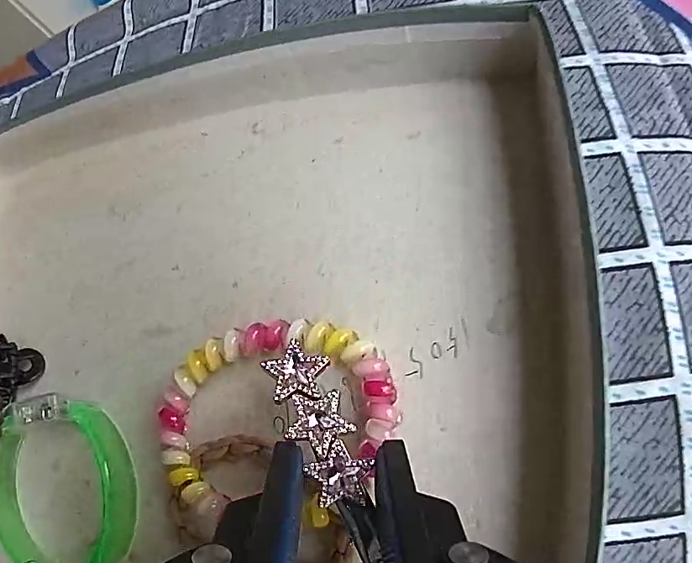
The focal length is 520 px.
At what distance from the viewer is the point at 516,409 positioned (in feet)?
0.432

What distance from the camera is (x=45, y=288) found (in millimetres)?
198

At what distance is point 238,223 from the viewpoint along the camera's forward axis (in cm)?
17.6

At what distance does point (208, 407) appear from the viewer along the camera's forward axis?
0.510 feet

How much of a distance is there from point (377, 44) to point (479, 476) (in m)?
0.137

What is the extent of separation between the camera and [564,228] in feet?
0.433

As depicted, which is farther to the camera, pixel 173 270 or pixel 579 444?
pixel 173 270

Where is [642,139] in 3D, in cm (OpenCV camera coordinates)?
(9.9, -4.9, 14.8)

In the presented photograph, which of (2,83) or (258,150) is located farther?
(2,83)

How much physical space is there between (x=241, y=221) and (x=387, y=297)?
0.060 m

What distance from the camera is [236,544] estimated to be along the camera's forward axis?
7.9cm

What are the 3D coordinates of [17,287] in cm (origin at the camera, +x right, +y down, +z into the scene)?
(-15.2, 0.0, 20.5)

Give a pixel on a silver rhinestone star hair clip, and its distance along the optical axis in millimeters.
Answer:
[320,420], 134 millimeters

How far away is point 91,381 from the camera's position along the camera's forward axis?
17.4cm

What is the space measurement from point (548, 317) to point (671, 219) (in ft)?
0.177

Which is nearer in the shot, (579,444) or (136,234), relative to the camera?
(579,444)

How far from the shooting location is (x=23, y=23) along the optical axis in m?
0.707

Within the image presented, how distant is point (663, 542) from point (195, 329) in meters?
0.160
